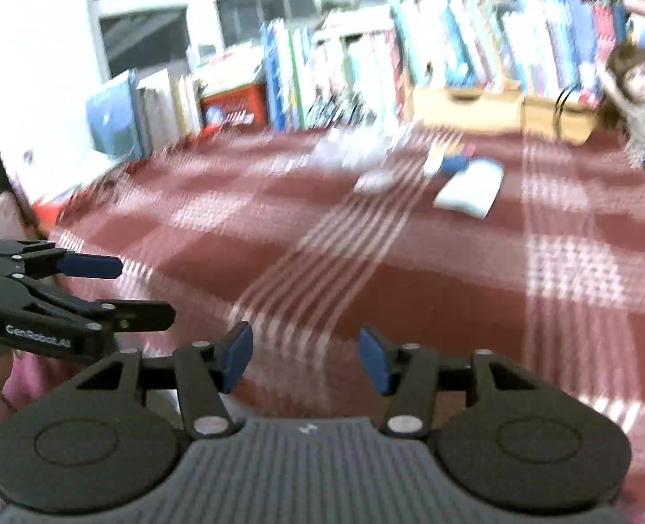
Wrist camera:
[request] Please report the distance between the lens and the surface at (306, 205). (in centimetres) Leave out the unit.
[reply] 37.5
[request] I want to know how far the surface at (218, 196) is from the camera. (in centimetres) Leave out the unit.
[reply] 44.6
[request] Report the point-to-point distance between the surface at (306, 205) and the surface at (481, 118). (in centimetres) Leave out the unit.
[reply] 45.9
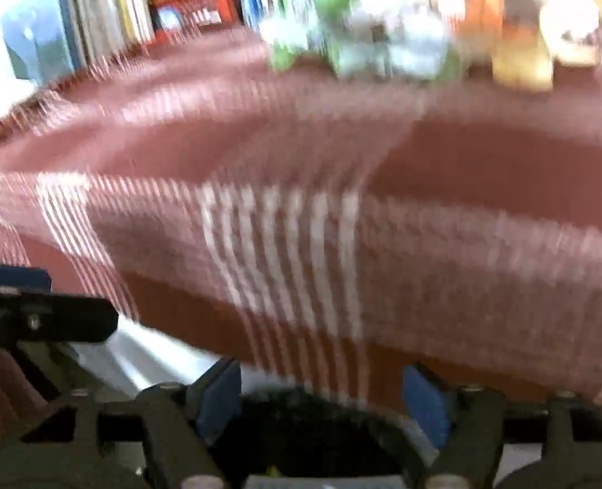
[request] Please report the distance between the lens and the surface at (339, 135). (in centimetres) Leave out the unit.
[reply] 21.9
[request] I want to know how far the surface at (539, 345) is from the camera. (in centimetres) Leave out the unit.
[reply] 14.2
[request] Report the point-to-point distance between the surface at (539, 345) and the surface at (339, 135). (in centimetres) Leave out the unit.
[reply] 14.4
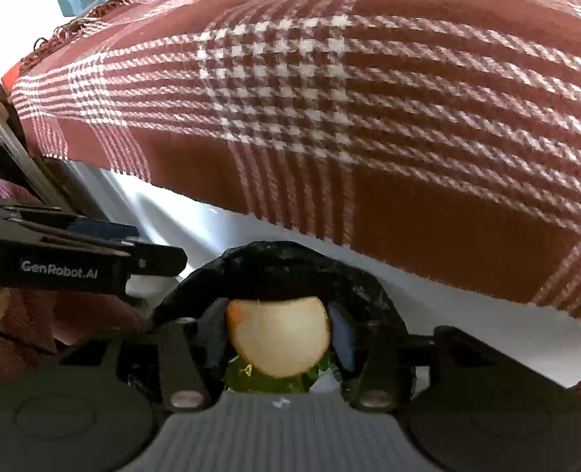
[request] Please report the distance between the lens and the surface at (395, 50). (in centimetres) Leave out the unit.
[reply] 9.7
[request] I want to know how far the surface at (504, 245) is from the camera. (in centimetres) Leave out the unit.
[reply] 12.3
[request] Report the point-to-point distance between the surface at (452, 13) and the surface at (454, 106). (in centimetres) Leave out the unit.
[reply] 3.7
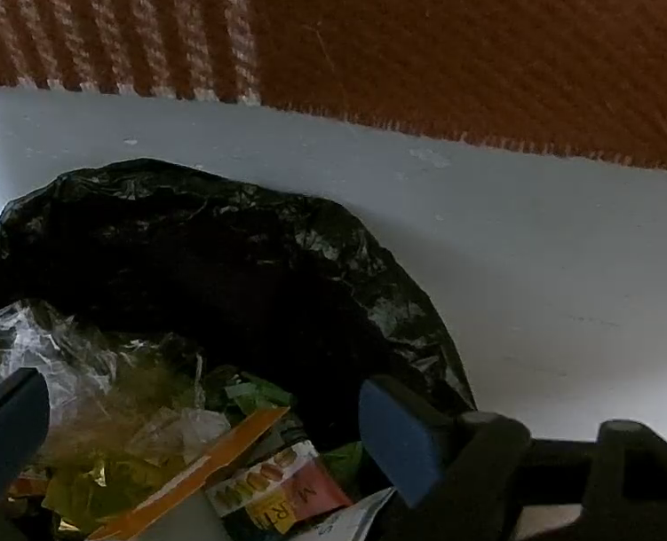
[request] Please report the distance between the lens and the surface at (452, 394). (in centimetres) Leave out the unit.
[reply] 27.1
[request] I want to know how far the surface at (571, 372) is from the camera. (in centimetres) Leave out the unit.
[reply] 35.2
[request] Report the point-to-point distance between the surface at (497, 495) and the surface at (137, 24). (in centimetres) Leave out the unit.
[reply] 13.2
